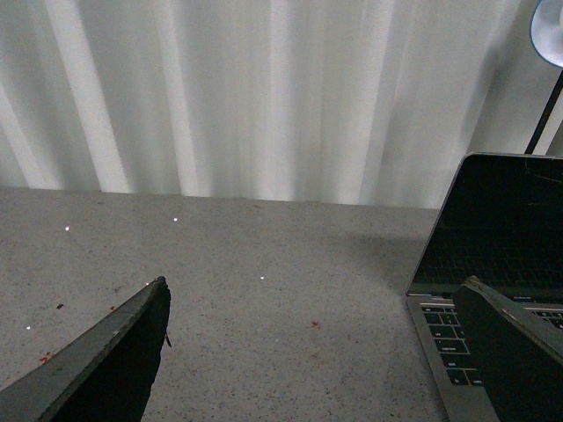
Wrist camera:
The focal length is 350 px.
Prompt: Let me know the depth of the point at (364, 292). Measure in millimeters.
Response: Approx. 455 millimeters

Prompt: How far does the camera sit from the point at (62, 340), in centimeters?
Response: Approx. 38 centimeters

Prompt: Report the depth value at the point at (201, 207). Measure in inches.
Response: Approx. 25 inches

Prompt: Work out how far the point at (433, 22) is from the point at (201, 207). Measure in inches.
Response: Approx. 18 inches

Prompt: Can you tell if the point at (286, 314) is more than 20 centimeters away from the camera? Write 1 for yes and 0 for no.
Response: 1

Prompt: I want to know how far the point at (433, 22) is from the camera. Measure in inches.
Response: Approx. 19 inches

